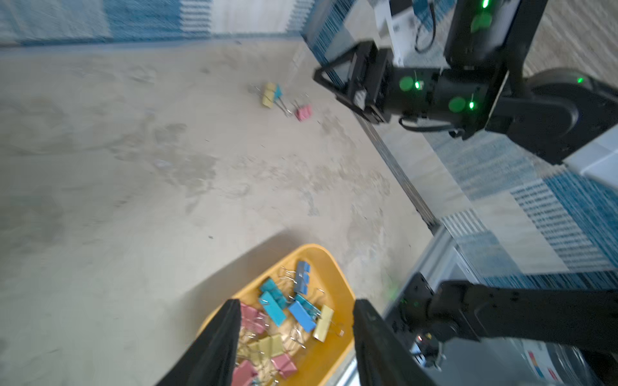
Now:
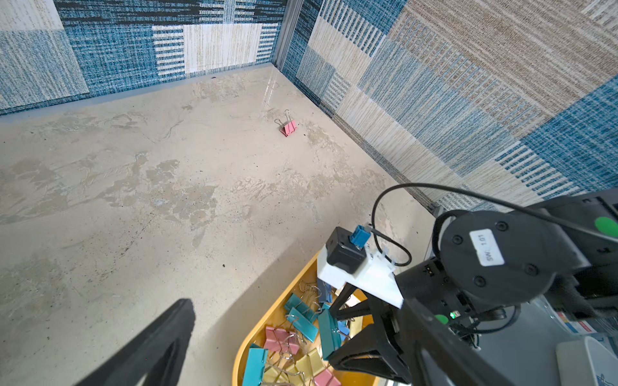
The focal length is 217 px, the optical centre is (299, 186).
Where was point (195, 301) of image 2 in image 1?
[178, 264]
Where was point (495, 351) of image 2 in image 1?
[454, 375]
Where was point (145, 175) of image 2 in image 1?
[152, 134]
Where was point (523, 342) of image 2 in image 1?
[486, 373]
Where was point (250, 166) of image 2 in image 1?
[256, 145]
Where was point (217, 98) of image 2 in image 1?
[237, 66]
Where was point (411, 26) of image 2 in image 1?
hidden
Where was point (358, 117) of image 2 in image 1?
hidden
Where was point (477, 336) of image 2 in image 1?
[441, 357]
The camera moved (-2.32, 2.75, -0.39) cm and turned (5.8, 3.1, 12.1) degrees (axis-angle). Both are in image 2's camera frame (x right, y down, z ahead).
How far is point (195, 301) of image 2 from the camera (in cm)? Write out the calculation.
Match in image 1: (178, 264)
Lens distortion: small, but non-square pixels can throw off triangulation
Depth by eye ≈ 31.3 cm
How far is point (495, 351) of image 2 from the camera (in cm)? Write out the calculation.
Match in image 1: (454, 375)
Lens distortion: small, but non-square pixels can throw off triangulation
Depth by eye ≈ 45.7 cm
